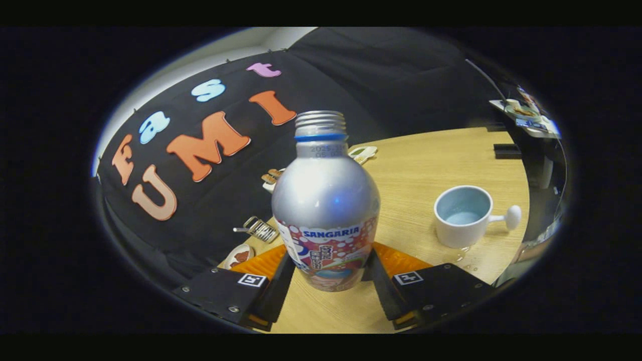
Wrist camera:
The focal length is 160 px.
Query: Estimate the camera's range to the silver aluminium bottle near x=324, y=195. (in inches)
Result: 2.9
Query: Identify whichever of the point at x=410, y=205 and the point at x=313, y=226 lies farther from the camera.
Result: point at x=410, y=205
Query: Check whether the distance from the camera to the point at x=289, y=265 exceeds 8 inches. Yes or no?
Result: No.
Query: Find the distance between the point at x=306, y=252 and the camera. (in inches)
Result: 3.3
Query: Camera distance of the point at x=453, y=220 (inches)?
Result: 6.6
Query: How far is the point at x=373, y=226 from where the picture was taken (inches)?
Result: 3.4
Query: Depth reading at the point at x=402, y=207 (inches)?
Result: 10.9
